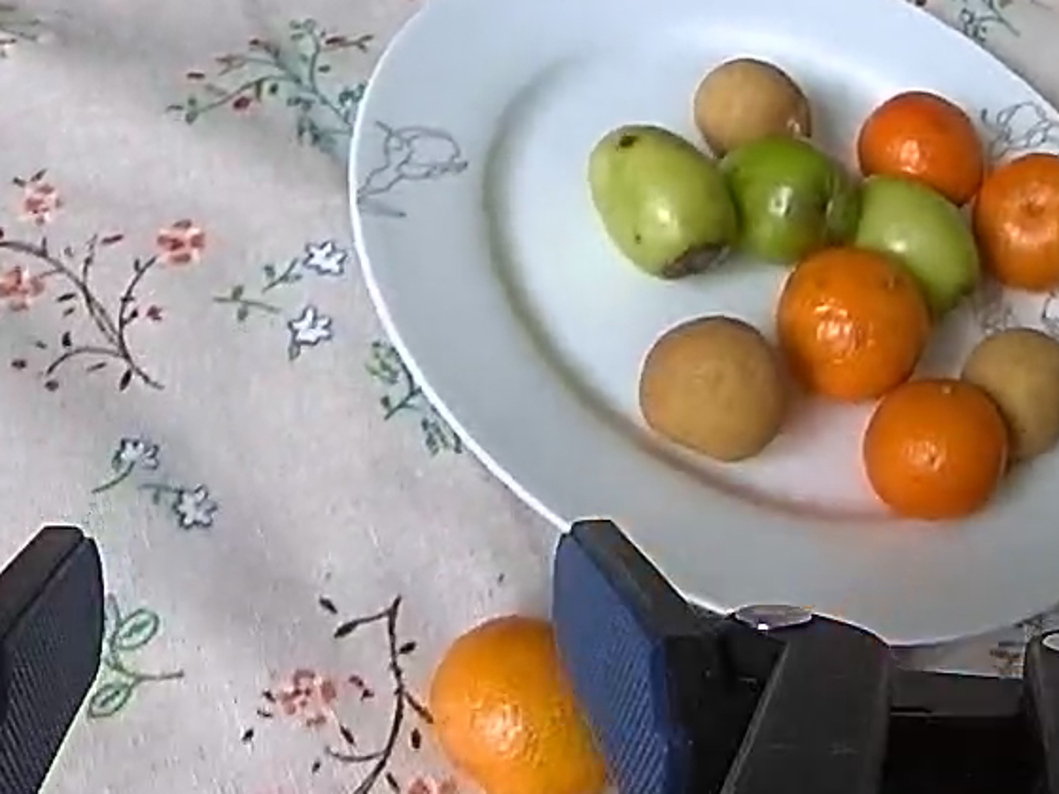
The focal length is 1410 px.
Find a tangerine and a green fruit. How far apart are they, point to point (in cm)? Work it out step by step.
Tangerine: pixel (851, 314), depth ≈ 27.2 cm
Green fruit: pixel (662, 203), depth ≈ 28.7 cm
Difference across the image ≈ 4.3 cm
Depth difference = 28.7 - 27.2 = 1.5 cm
Distance = √(difference across the image² + depth difference²) = √(4.3² + 1.5²) = 4.6 cm
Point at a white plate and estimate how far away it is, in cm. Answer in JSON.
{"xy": [524, 324], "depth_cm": 28.7}
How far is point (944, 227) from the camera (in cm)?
29.2
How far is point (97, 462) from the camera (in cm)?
25.9
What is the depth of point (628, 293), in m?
0.30
